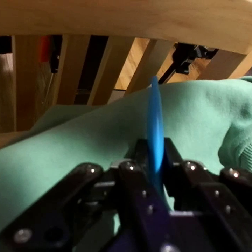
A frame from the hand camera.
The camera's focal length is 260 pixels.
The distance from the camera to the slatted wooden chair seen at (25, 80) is 0.241 m.
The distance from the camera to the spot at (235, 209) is 0.089 m.
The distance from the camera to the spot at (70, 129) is 0.169 m.
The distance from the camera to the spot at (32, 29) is 0.195 m.
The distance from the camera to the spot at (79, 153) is 0.161 m.
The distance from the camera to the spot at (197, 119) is 0.199 m.
